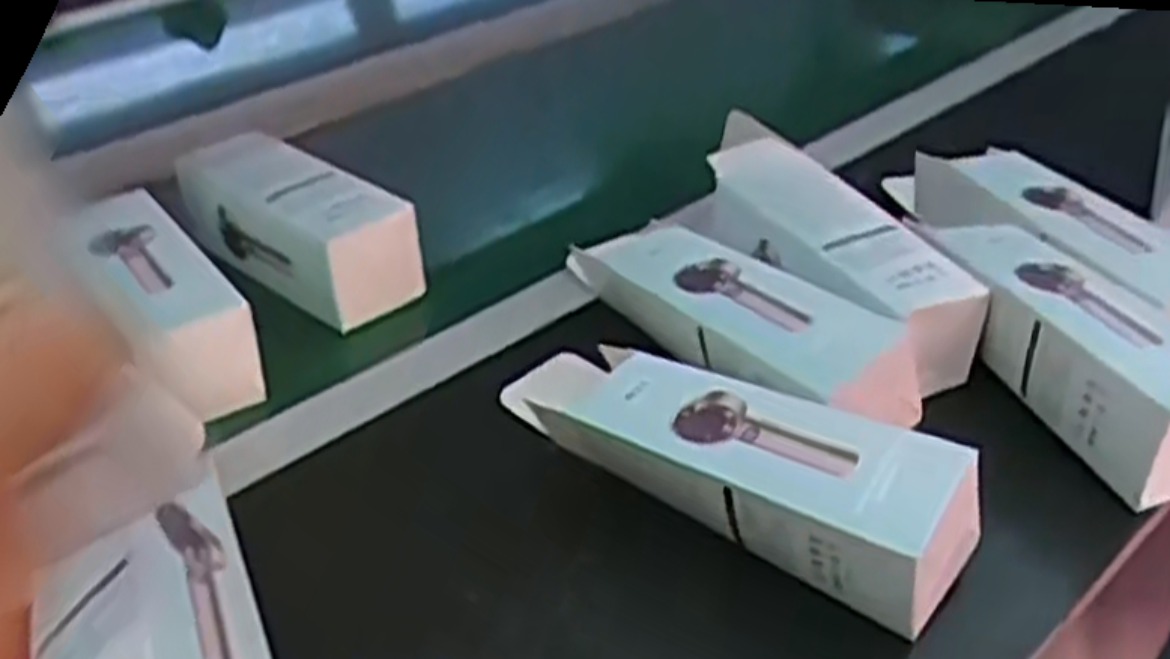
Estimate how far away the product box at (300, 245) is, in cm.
70.7
